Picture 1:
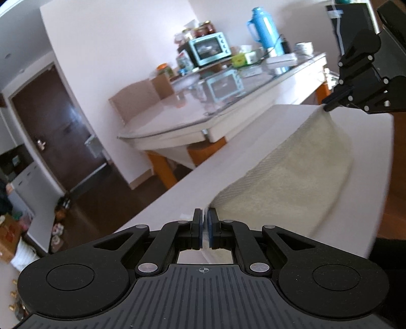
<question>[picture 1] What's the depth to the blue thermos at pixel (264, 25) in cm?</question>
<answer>Roughly 82 cm from the viewpoint.</answer>
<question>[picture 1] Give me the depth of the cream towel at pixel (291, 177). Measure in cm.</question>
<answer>About 21 cm.</answer>
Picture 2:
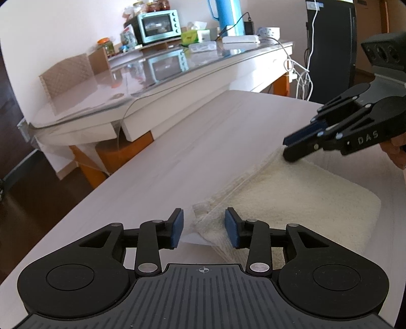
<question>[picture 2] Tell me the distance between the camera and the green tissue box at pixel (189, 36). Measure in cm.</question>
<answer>Looks like 82 cm.</answer>
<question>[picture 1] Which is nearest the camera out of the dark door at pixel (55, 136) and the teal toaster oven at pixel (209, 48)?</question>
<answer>The teal toaster oven is in front.</answer>
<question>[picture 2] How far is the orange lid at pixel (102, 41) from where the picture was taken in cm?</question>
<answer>It's about 116 cm away.</answer>
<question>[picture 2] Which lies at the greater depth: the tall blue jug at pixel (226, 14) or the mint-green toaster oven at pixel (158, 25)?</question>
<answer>The mint-green toaster oven is further away.</answer>
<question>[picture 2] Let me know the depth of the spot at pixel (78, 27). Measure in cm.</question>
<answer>That's 101 cm.</answer>
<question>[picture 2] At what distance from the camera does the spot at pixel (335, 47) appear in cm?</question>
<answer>66 cm.</answer>
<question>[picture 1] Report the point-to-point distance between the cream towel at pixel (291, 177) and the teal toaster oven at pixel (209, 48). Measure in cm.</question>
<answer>About 191 cm.</answer>
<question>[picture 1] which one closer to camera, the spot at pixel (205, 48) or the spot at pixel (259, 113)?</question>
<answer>Looks like the spot at pixel (259, 113).</answer>
